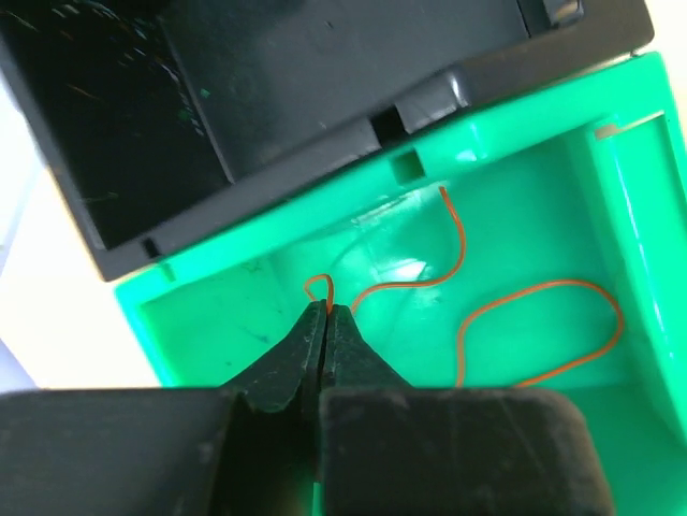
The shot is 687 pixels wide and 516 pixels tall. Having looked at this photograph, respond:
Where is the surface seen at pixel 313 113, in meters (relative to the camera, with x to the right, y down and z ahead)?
(-0.014, -0.064, 0.179)

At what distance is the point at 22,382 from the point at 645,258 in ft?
1.704

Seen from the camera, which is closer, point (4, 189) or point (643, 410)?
point (643, 410)

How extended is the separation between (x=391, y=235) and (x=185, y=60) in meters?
0.128

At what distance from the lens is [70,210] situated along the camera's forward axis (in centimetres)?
14.8

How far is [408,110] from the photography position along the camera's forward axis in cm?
8.7

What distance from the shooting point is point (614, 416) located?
143 mm

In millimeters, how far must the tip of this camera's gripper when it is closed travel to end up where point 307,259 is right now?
56

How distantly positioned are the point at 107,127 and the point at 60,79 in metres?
0.021

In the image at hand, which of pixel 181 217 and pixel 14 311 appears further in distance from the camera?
pixel 14 311

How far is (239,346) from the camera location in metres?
0.183

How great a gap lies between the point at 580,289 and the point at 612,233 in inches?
1.87

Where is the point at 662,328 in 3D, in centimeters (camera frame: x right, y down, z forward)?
(8.4, 1.7, 11.0)

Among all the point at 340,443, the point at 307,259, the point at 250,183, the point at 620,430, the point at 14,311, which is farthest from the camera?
the point at 14,311

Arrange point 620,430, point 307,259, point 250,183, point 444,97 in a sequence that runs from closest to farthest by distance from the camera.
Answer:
point 444,97 → point 250,183 → point 620,430 → point 307,259

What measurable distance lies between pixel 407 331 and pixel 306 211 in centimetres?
10.4

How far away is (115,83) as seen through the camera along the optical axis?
0.555 ft

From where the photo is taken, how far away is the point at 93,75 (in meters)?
0.162

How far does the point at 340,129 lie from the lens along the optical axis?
0.309 feet

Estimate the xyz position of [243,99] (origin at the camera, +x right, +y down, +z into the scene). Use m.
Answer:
(-0.047, -0.075, 0.191)

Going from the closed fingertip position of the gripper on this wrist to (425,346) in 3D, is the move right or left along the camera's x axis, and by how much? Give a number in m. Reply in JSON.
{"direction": "right", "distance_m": 0.042}

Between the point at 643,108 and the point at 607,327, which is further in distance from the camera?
the point at 607,327

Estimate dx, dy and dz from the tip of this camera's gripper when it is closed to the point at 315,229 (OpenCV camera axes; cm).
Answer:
(-0.2, -2.5, -4.0)

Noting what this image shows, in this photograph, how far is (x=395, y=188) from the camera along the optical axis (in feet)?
0.312

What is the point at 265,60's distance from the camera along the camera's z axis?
0.591ft

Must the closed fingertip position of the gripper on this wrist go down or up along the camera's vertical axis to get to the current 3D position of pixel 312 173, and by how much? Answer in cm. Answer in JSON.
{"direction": "up", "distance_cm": 3.8}

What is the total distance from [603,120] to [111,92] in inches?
6.80
